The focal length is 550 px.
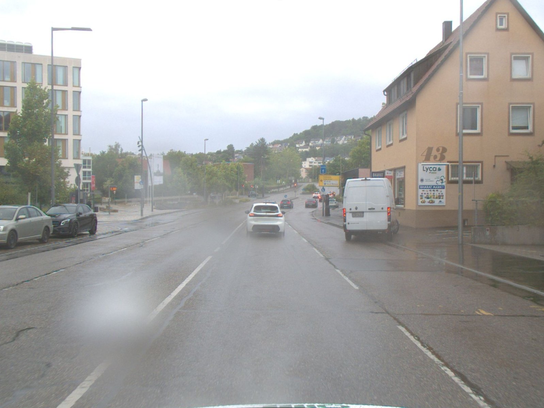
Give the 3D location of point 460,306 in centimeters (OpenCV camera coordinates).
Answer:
(281, 146, 815)

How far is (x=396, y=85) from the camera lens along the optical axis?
3725 centimetres

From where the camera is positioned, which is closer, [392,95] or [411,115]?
[411,115]

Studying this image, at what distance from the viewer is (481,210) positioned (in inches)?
1163

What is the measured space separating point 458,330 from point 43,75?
3148 inches

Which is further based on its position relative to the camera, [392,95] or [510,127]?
[392,95]

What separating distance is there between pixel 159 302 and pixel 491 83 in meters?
27.0

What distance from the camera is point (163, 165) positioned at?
79.0m

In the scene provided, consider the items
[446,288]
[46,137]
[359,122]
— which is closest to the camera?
[446,288]

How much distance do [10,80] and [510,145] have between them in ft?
222

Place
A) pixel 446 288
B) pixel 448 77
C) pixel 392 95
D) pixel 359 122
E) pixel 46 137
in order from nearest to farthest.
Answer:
pixel 446 288 → pixel 448 77 → pixel 46 137 → pixel 392 95 → pixel 359 122

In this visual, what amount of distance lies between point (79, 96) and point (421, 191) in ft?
207

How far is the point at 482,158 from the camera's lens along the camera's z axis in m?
30.2

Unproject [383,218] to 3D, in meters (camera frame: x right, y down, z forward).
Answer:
(4.48, 0.54, 22.03)

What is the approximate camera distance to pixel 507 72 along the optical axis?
30.1 meters

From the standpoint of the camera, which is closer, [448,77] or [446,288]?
[446,288]

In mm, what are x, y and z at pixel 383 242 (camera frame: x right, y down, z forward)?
(4352, 1427, 21329)

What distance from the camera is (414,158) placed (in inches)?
1200

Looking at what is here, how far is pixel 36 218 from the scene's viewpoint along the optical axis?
826 inches

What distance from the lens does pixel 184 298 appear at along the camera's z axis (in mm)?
8671

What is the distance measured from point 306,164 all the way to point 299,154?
1.21 meters

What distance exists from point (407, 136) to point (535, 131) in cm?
691

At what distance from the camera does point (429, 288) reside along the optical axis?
10.0 m
